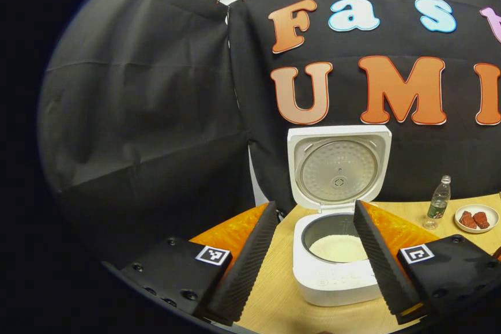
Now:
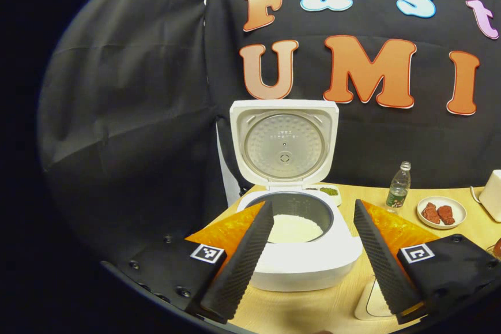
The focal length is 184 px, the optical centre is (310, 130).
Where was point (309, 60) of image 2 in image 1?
[344, 82]
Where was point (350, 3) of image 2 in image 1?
[377, 21]
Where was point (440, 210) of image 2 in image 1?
[475, 217]
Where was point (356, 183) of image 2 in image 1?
[400, 200]
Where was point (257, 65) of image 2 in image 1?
[290, 88]
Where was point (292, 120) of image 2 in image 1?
[349, 146]
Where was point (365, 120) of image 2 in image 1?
[402, 138]
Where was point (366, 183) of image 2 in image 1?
[409, 199]
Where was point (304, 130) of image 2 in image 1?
[359, 155]
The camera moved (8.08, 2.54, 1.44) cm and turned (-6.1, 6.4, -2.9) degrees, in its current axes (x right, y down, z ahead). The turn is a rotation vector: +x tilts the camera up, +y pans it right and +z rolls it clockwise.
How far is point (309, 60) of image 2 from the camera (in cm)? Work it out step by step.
Same point in image 1: (344, 82)
Lens distortion: too large to triangulate
Estimated depth: about 73.6 cm
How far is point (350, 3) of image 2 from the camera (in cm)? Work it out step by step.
Same point in image 1: (377, 21)
Lens distortion: too large to triangulate
Estimated depth: about 59.9 cm
